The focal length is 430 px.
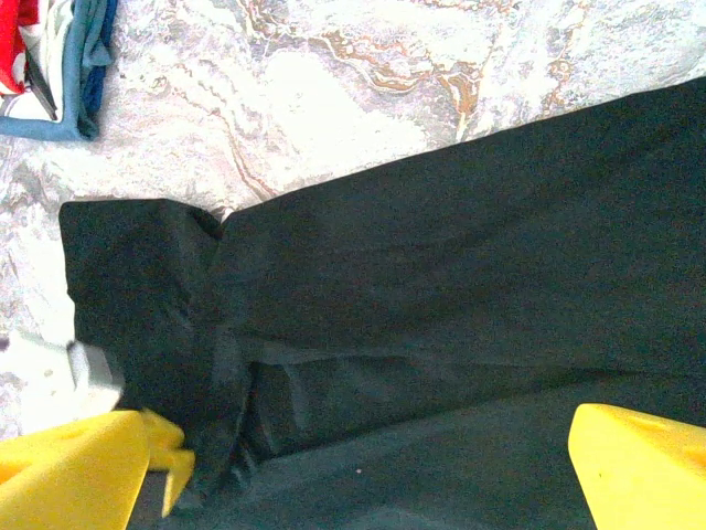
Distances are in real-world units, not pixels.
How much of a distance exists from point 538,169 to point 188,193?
0.920 ft

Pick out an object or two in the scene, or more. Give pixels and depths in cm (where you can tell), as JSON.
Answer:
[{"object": "dark blue t-shirt", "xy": [94, 66], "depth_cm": 42.0}, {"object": "large black t-shirt", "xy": [441, 276], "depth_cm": 24.2}, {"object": "red-and-white teddy-bear t-shirt", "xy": [15, 44]}]

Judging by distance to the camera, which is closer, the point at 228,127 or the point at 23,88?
the point at 228,127

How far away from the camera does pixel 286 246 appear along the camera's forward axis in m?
0.295

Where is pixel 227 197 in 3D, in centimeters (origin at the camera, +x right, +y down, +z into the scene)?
(-10.1, -5.4, 34.2)

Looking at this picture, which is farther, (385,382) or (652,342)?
(385,382)

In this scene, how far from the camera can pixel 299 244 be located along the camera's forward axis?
0.951ft

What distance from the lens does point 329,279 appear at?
279mm

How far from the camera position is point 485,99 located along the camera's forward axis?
0.234 metres

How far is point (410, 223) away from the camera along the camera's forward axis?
25.3 cm

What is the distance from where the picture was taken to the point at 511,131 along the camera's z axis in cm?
22.5

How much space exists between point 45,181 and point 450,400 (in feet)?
1.738

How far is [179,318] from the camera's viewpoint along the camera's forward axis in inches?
13.93

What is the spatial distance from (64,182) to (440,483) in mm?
498

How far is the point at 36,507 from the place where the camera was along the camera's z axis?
63 mm

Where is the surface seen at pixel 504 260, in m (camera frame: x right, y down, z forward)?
(0.079, -0.003, 0.225)

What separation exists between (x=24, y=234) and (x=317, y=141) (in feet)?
1.513

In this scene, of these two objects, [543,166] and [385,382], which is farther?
[385,382]
